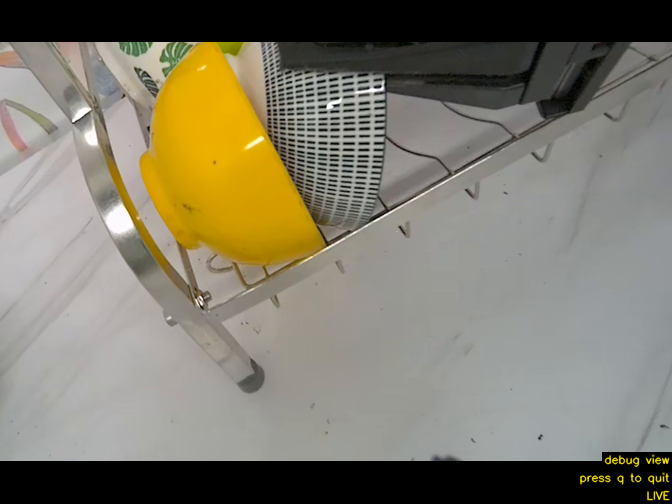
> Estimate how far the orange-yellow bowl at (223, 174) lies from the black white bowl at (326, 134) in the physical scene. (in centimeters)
Just about 4.2 centimeters.
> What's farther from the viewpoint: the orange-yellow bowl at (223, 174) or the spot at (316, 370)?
The farther one is the spot at (316, 370).
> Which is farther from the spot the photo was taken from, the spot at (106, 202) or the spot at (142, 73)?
Looks like the spot at (142, 73).
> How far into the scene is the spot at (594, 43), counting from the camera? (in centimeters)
Roughly 18.0 centimeters from the viewpoint.
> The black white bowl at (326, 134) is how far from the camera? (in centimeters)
Approximately 20.0 centimeters.
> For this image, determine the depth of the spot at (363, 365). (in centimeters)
Roughly 29.3 centimeters from the viewpoint.
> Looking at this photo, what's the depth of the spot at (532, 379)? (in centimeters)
Roughly 27.7 centimeters from the viewpoint.
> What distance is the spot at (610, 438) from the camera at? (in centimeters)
It's 26.2 centimeters away.
